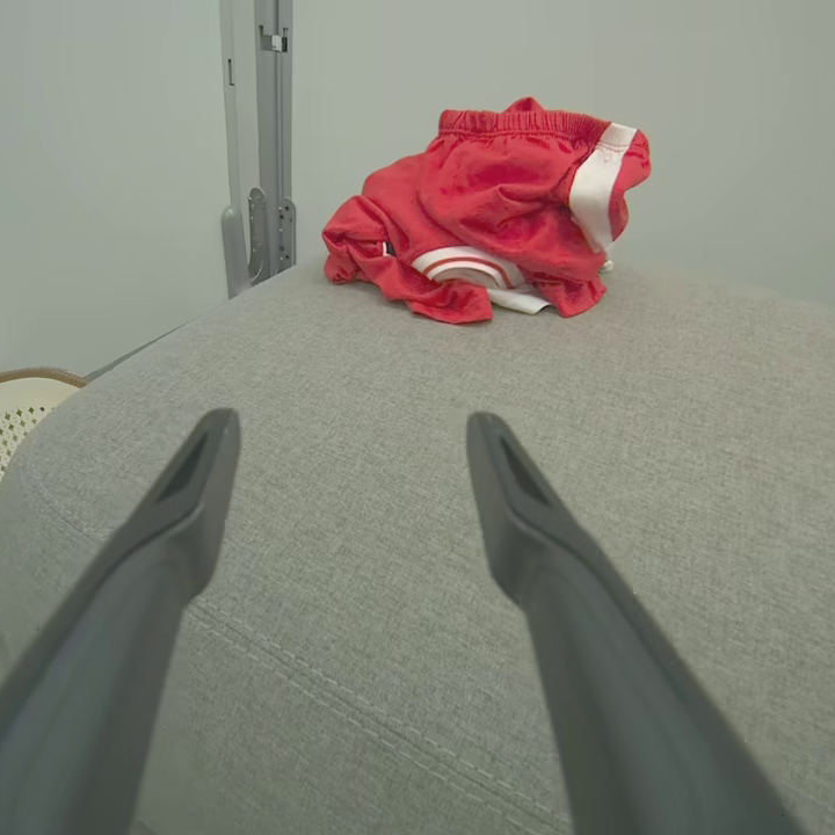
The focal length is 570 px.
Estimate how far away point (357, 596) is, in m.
0.231
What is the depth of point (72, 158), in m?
0.679
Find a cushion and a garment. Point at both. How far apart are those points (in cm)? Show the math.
Cushion: pixel (807, 459), depth ≈ 27.0 cm
Garment: pixel (483, 224), depth ≈ 35.8 cm
Gap in the image plane ≈ 19.6 cm
Depth gap = 35.8 - 27.0 = 8.8 cm
Distance = √(gap in the image plane² + depth gap²) = √(19.6² + 8.8²) = 21.5 cm
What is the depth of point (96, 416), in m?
0.324
